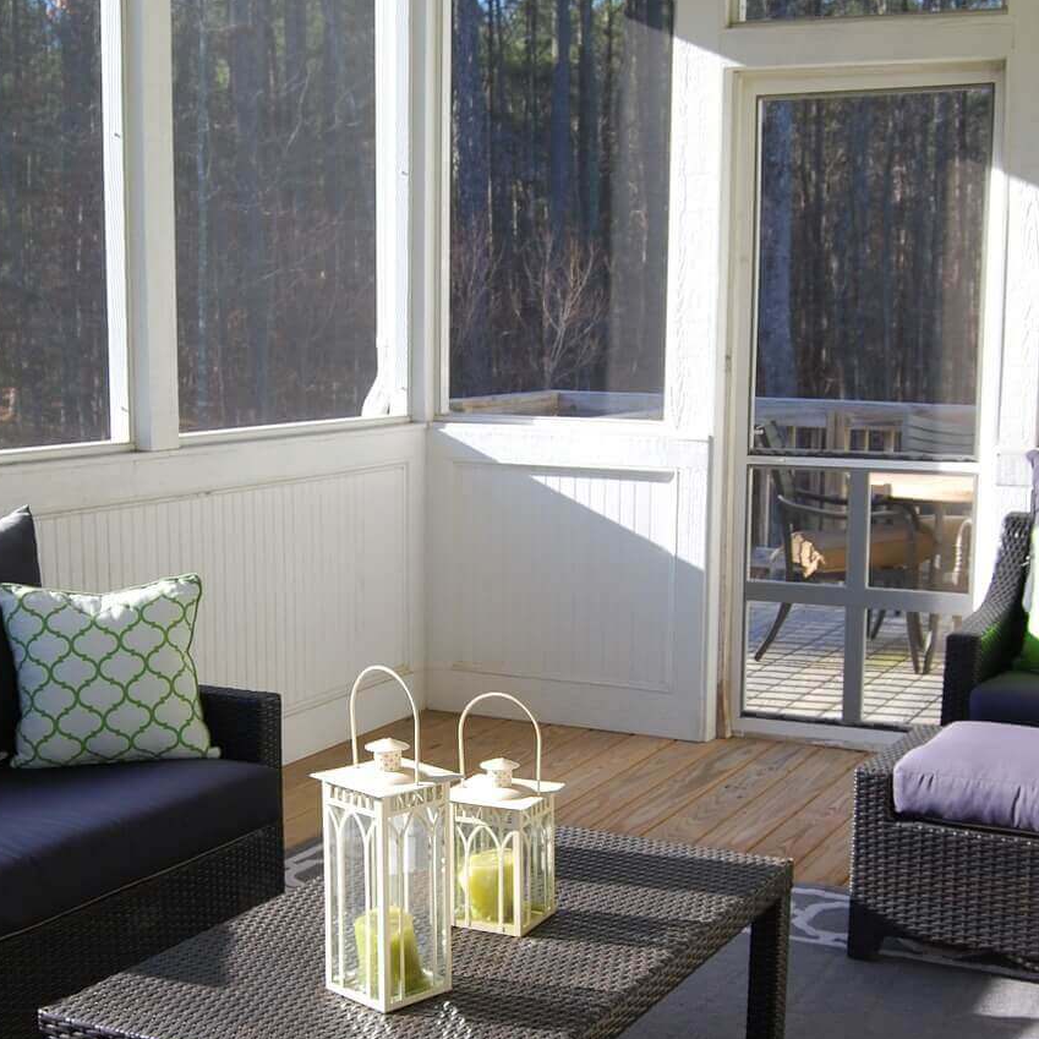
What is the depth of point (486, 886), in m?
2.84
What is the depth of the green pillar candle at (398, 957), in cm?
255.3
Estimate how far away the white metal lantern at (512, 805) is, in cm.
283.0
